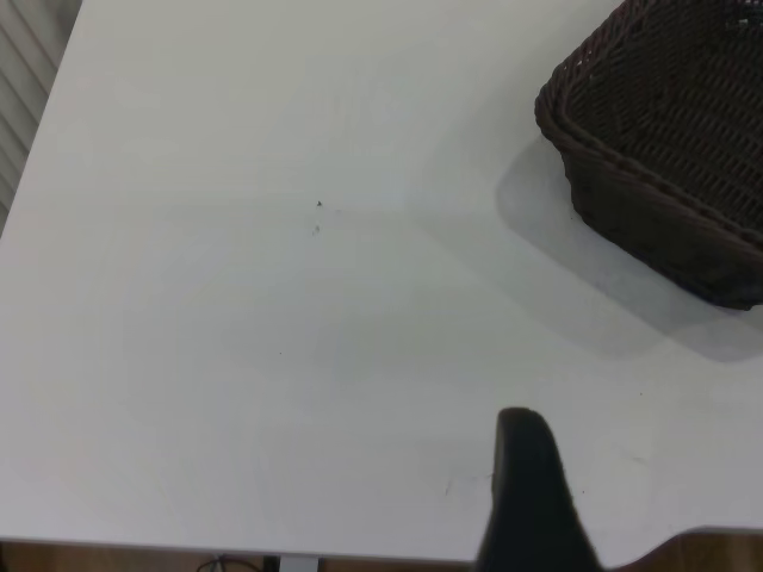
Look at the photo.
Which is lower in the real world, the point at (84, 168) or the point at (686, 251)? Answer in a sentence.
The point at (84, 168) is lower.
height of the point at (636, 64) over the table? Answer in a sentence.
Its height is 6.0 centimeters.
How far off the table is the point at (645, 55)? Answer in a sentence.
Its height is 6.0 centimeters.
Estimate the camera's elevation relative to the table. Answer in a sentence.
It's 42.3 centimeters up.
